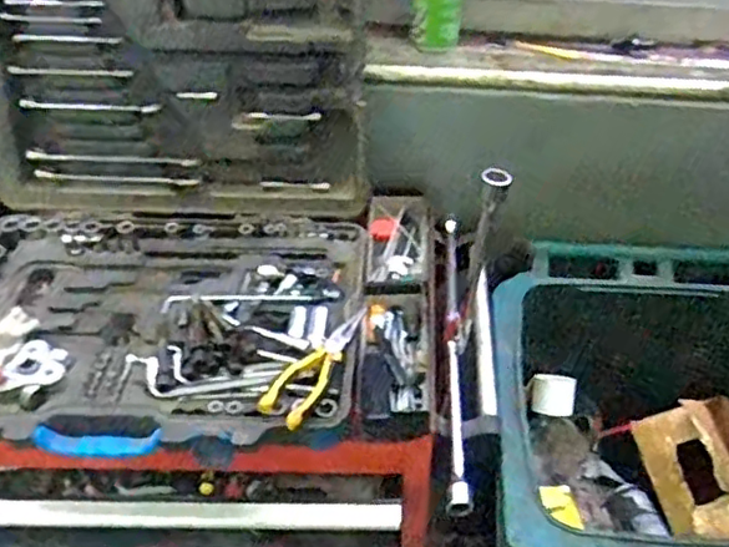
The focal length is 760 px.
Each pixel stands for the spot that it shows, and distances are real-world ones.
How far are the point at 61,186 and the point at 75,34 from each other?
0.198 meters

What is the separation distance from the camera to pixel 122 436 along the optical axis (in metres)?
0.800

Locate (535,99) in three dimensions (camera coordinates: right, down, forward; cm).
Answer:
(23.2, -23.5, 101.2)

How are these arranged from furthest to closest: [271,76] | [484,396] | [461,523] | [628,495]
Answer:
[628,495], [271,76], [484,396], [461,523]

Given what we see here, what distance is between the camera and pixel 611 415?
1157mm

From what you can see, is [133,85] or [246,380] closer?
[246,380]

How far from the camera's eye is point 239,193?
1.045 meters

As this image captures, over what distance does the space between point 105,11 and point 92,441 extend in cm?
53.0

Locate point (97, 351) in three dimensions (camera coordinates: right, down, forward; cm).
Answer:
(-29.5, 8.9, 87.4)

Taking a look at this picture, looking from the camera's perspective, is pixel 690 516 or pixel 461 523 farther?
pixel 690 516

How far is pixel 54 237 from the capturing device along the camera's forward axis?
3.406 ft

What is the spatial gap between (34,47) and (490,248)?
660 mm

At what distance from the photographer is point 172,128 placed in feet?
3.392

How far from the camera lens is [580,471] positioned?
1.159 metres

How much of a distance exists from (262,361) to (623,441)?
627mm

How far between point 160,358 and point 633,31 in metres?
0.773

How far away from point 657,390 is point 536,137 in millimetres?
432

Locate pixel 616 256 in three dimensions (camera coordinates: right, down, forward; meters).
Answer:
(0.378, -0.026, 1.102)

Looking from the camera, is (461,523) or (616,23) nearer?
(461,523)

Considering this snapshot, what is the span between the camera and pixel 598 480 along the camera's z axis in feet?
3.760

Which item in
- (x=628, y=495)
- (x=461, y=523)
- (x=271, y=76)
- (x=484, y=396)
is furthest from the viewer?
(x=628, y=495)

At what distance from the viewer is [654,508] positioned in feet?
3.560

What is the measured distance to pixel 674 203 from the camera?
3.937ft
